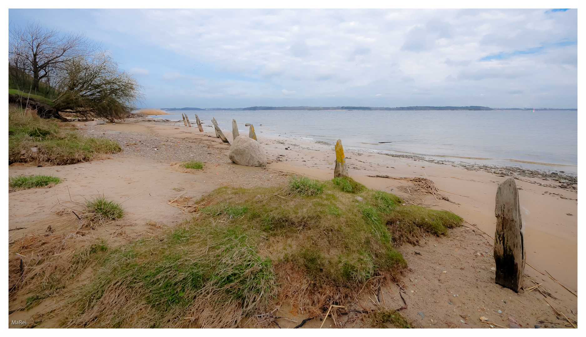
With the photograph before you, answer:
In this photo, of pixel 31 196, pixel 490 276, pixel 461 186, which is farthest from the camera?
pixel 461 186

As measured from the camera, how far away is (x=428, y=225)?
4809 mm

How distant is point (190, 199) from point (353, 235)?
12.2ft

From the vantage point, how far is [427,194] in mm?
6883

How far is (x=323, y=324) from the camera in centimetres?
297

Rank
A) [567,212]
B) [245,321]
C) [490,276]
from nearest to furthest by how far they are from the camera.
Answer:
[245,321]
[490,276]
[567,212]

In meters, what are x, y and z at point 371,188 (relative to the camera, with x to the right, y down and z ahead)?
(2.05, 0.53, 6.27)

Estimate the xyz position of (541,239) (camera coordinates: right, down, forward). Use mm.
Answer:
(4801, 1381, 4672)

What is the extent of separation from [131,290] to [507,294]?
4.90 metres

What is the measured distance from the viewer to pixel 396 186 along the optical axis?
7617 mm

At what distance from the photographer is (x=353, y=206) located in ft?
15.8

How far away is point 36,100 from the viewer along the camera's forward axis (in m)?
17.7

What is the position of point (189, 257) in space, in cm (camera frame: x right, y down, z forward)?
(-143, 124, 335)

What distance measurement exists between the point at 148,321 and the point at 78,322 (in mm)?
736

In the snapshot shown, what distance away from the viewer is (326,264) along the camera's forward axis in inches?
139

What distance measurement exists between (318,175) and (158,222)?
18.7 feet

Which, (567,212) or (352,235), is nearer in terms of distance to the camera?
(352,235)

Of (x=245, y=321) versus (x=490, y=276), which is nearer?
(x=245, y=321)

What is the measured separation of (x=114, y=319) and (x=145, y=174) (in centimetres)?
512

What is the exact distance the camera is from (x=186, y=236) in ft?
12.8

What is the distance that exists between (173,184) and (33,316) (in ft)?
12.8

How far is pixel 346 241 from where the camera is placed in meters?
3.89

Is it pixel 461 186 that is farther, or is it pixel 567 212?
pixel 461 186
